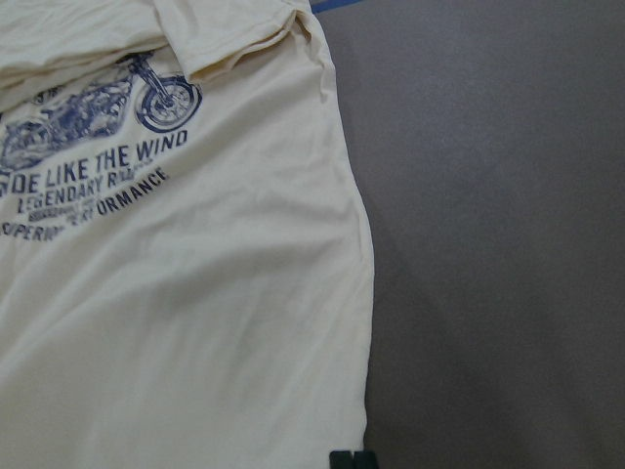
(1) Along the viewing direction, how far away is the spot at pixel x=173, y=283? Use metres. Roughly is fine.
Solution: 0.28
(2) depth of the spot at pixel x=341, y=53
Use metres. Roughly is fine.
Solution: 0.33
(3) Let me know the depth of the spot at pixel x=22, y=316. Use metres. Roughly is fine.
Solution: 0.29
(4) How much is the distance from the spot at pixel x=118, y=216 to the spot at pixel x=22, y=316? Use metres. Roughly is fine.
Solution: 0.09
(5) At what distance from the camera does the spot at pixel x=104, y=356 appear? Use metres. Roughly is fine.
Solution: 0.27
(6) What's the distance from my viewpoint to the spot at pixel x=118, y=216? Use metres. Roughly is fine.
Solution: 0.31
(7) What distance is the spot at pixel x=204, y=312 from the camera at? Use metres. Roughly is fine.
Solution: 0.27
